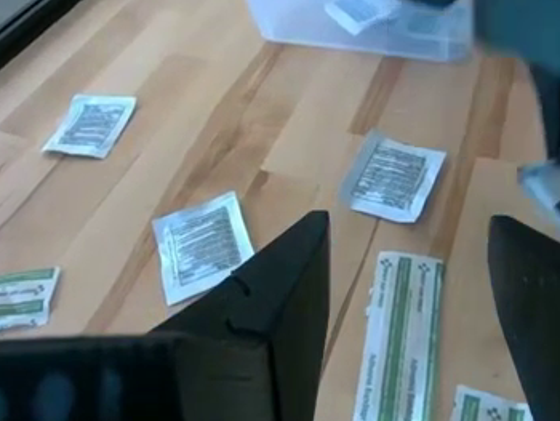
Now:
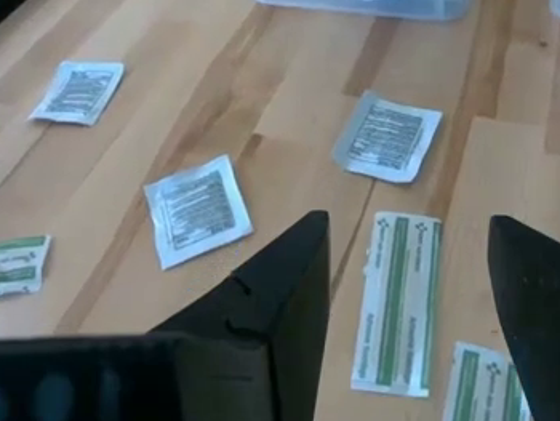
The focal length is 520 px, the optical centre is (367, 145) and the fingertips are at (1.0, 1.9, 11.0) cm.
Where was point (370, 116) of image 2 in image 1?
[375, 155]
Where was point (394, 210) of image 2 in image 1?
[397, 250]
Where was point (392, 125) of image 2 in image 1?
[397, 165]
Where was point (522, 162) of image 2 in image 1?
[523, 203]
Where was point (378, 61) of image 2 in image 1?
[384, 100]
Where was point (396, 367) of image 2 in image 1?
[397, 409]
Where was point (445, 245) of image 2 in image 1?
[447, 287]
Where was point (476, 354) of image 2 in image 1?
[476, 399]
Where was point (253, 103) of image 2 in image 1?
[261, 139]
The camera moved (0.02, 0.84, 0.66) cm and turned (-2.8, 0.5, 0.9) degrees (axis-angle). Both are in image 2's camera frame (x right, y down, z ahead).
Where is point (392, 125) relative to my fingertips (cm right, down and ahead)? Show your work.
In image 1: (397, 165)
Lens distortion: small
Corrected for the turn = (397, 165) rotated by (2.8, -0.5, -0.9) degrees = (393, 139)
Shift in y = 139 - 125 = 14 px
Pixels from centre = 139 - 145 = -6 px
Depth = (focal length × move down - pixels from centre × move ahead) / shift = (520 × 0.84 - (-6) × 0.66) / 14 = (436.8 - (-3.96)) / 14 = 440.76 / 14 = 31.5 cm
Right of the camera = (x - centre x) × depth / focal length = (392 - 367) × 31.5 / 520 = 1.5 cm
Down from the camera = (y - centre y) × depth / focal length = (125 - 145) × 31.5 / 520 = -1.2 cm
From the fingertips = (right, down, depth) - fingertips = (1.5, -1.2, 31.5) - (1.0, 1.9, 11.0) = (0.5, -3.1, 20.5) cm
Between the fingers? no
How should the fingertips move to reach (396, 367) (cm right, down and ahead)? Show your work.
In image 1: (397, 409)
Lens distortion: small, but the parallax is too slight for a reliable depth
Estimated depth ≈ 22.9 cm
Right of the camera = (x - centre x) × depth / focal length = (396 - 367) × 22.9 / 520 = 1.3 cm
Down from the camera = (y - centre y) × depth / focal length = (367 - 145) × 22.9 / 520 = 9.8 cm
From the fingertips = (right, down, depth) - fingertips = (1.3, 9.8, 22.9) - (1.0, 1.9, 11.0) = (0.3, 7.9, 11.9) cm
Between the fingers? no
